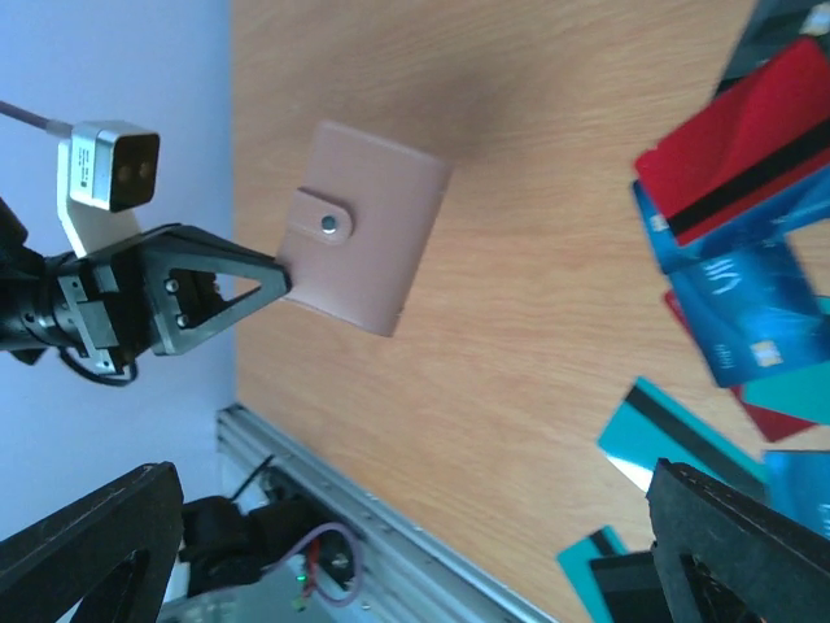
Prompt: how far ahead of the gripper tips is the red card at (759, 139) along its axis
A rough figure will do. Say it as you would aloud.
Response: seventeen centimetres

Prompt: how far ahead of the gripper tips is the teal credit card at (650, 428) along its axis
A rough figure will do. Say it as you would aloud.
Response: fifteen centimetres

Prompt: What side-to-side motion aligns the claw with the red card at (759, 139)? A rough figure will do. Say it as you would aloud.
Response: right by fifteen centimetres

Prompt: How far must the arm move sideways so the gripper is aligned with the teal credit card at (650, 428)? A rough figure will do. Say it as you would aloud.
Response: right by thirteen centimetres

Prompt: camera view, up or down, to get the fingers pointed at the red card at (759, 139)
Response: up

